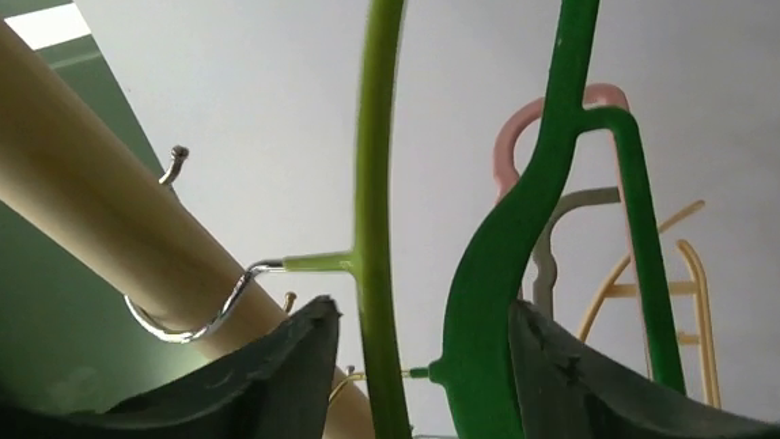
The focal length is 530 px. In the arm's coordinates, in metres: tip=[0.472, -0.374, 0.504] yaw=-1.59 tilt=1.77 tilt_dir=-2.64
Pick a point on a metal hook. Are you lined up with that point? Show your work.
Metal hook: pixel (150, 321)
Where the gripper would land if lowered vertically: (424, 307)
Offset right in the picture ~ -0.023 m
Offset up in the picture ~ 0.006 m (measured in the arm's xy plane; from this camera angle, the point appears below the landing spot)
Picture right, in the arm's axes = (cos(yaw), sin(yaw)) = (cos(-1.59), sin(-1.59)) = (-0.019, -1.000)
Picture up, in the arm's axes = (-sin(yaw), cos(yaw)) = (1.000, -0.019)
Move = offset right * picture right + offset up * picture up = -0.023 * (-0.019, -1.000) + 0.006 * (1.000, -0.019) = (0.006, 0.023) m
Target = tip + move = (0.472, -0.374) + (0.006, 0.023) = (0.478, -0.351) m
Length of the move = sqrt(0.006**2 + 0.023**2) = 0.024 m
Lined up (within 0.02 m)? 0.024 >= 0.02, so no
